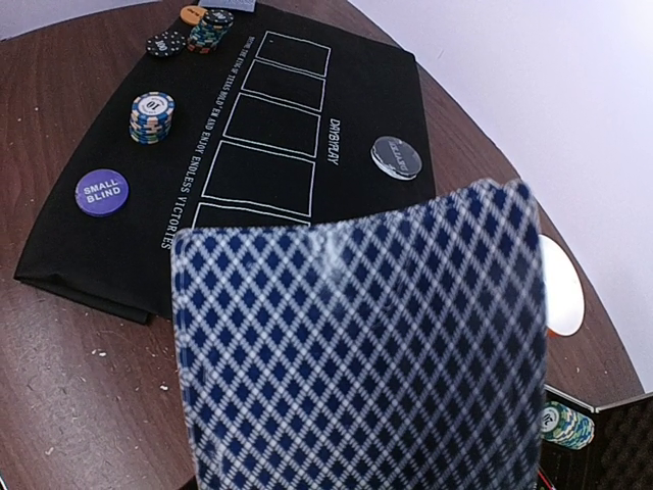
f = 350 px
what is distance of the point at (248, 138) to the camera
(A) 32.4 centimeters
(B) 16.1 centimeters
(C) 8.0 centimeters
(A) 32.4 centimeters
what is distance of the point at (172, 185) to the camera
(A) 14.9 centimeters
(B) 8.2 centimeters
(C) 27.1 centimeters
(C) 27.1 centimeters
what is distance of the point at (542, 95) to the camera
(A) 10.8 centimeters
(B) 17.0 centimeters
(C) 41.9 centimeters
(D) 26.7 centimeters
(C) 41.9 centimeters
